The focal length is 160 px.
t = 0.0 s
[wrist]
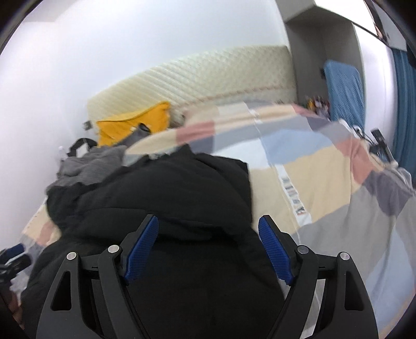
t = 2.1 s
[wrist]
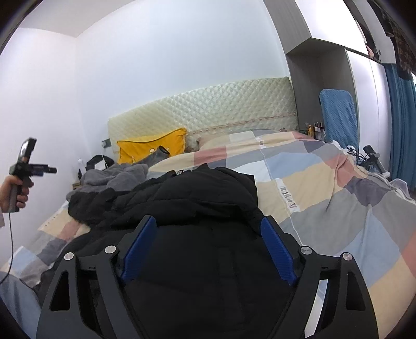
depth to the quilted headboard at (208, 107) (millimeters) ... 1215
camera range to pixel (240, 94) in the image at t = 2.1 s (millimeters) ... 1152
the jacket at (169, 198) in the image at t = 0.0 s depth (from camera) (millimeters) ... 230
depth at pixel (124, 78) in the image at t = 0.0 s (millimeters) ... 1021
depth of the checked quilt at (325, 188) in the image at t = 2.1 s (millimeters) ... 384
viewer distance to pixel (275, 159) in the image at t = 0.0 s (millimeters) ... 439
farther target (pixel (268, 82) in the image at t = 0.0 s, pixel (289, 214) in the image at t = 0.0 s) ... pixel (268, 82) in the image at t = 0.0 s
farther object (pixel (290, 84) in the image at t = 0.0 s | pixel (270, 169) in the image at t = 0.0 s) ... pixel (290, 84) in the image at t = 0.0 s
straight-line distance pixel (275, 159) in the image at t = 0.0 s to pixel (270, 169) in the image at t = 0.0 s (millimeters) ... 54
